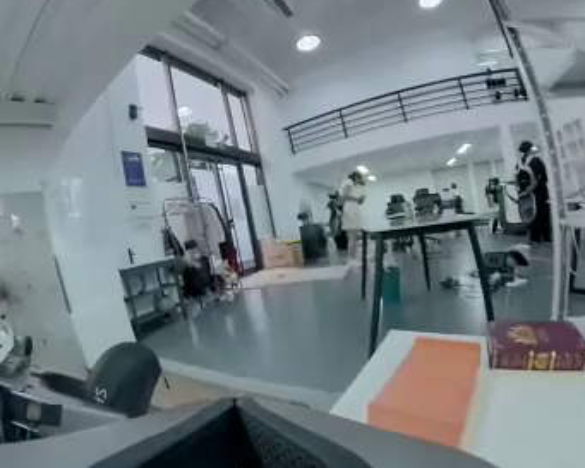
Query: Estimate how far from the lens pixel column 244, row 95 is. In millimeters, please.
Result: 5846
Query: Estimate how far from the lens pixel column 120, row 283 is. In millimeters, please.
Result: 2044
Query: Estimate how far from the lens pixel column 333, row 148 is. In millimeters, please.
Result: 6415
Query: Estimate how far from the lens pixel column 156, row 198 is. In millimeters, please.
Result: 3080
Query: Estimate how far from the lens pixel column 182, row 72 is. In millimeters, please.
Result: 4186
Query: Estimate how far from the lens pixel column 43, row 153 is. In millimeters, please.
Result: 1851
